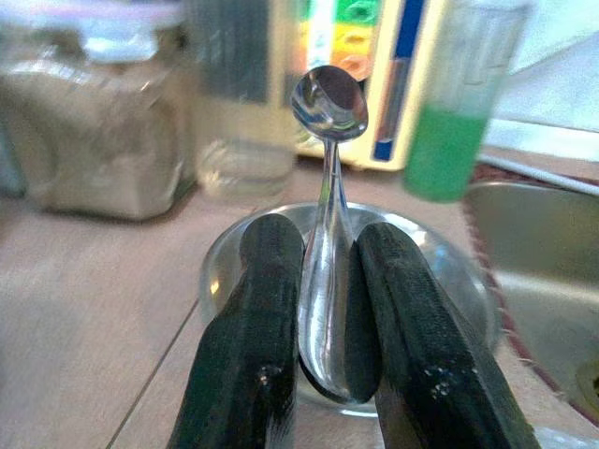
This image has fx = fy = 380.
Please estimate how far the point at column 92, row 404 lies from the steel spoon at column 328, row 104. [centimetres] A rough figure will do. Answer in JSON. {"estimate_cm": 17}
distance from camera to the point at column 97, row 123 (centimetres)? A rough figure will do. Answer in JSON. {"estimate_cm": 23}
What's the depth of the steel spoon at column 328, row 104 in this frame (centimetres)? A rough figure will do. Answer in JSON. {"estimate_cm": 12}
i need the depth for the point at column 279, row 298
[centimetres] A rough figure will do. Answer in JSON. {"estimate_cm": 7}
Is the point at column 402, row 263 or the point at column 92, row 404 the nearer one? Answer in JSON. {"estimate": "point at column 402, row 263"}
